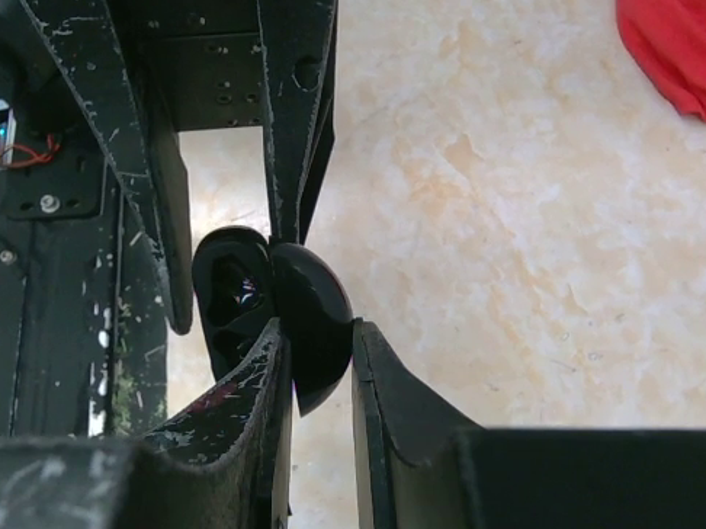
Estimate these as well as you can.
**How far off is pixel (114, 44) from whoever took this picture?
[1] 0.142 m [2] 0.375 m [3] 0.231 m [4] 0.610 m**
1

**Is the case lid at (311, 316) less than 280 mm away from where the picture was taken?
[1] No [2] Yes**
2

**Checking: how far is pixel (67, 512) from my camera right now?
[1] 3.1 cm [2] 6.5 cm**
1

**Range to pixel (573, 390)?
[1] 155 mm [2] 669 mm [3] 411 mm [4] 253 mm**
3

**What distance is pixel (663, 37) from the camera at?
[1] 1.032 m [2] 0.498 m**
2

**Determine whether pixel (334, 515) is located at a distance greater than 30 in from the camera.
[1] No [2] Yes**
1

